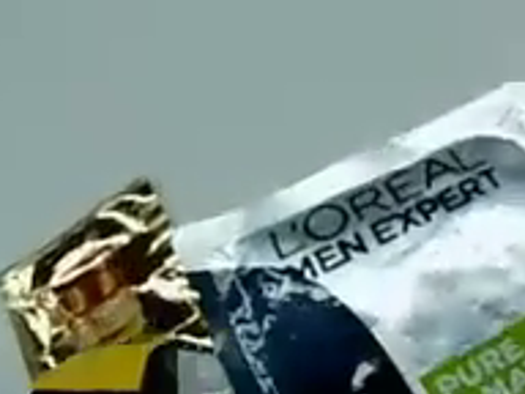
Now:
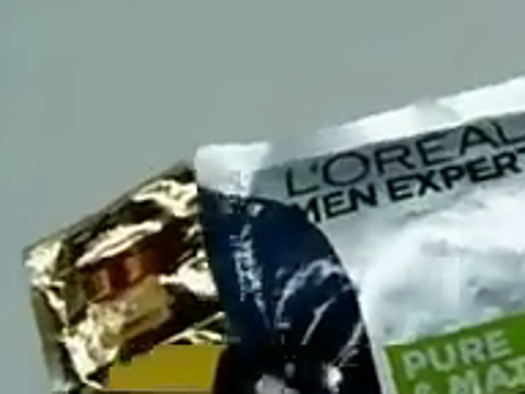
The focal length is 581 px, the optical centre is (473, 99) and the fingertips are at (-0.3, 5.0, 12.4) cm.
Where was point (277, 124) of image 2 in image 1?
[244, 156]
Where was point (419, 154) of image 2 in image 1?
[390, 194]
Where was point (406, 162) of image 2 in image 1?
[380, 205]
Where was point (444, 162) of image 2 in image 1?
[416, 197]
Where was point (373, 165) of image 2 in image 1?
[351, 213]
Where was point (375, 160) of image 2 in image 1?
[351, 207]
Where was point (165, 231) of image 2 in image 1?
[132, 244]
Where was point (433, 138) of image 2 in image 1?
[398, 176]
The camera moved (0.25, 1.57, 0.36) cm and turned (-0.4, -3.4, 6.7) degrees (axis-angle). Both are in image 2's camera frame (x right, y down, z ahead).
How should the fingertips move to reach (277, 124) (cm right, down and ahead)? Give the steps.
In image 1: (244, 156)
Lens distortion: too large to triangulate
Estimated depth ≈ 16.1 cm
Right of the camera ≈ -5.7 cm
Down from the camera ≈ 0.7 cm
Offset = (right, down, depth) − fingertips = (-5.7, 0.7, 16.1) − (-0.3, 5.0, 12.4) = (-5.4, -4.3, 3.7) cm
If I closed now, would that point be between the fingertips? no
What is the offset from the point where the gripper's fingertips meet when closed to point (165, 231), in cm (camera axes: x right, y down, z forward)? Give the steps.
In image 1: (132, 244)
Lens distortion: too large to triangulate
Estimated depth ≈ 13.8 cm
Right of the camera ≈ -8.3 cm
Down from the camera ≈ 3.5 cm
Offset = (right, down, depth) − fingertips = (-8.3, 3.5, 13.8) − (-0.3, 5.0, 12.4) = (-8.0, -1.5, 1.4) cm
If I closed now, would that point be between the fingertips? no
